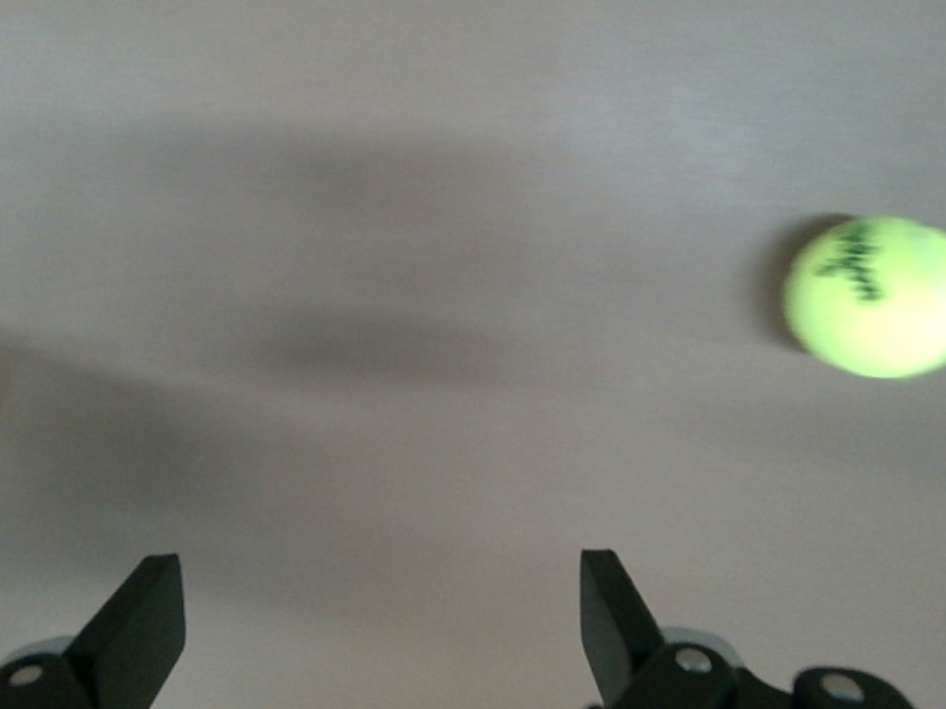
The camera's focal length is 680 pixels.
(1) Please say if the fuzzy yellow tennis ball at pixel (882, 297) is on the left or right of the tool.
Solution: Right
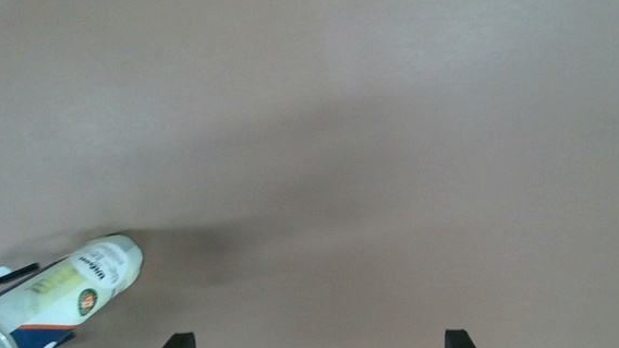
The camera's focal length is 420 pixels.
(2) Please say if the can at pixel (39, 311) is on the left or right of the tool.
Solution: Left
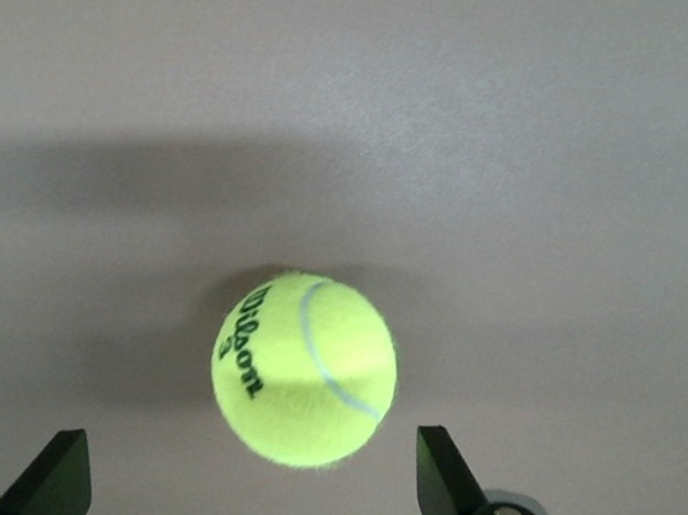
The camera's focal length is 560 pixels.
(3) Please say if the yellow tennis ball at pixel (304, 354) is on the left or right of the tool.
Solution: Right
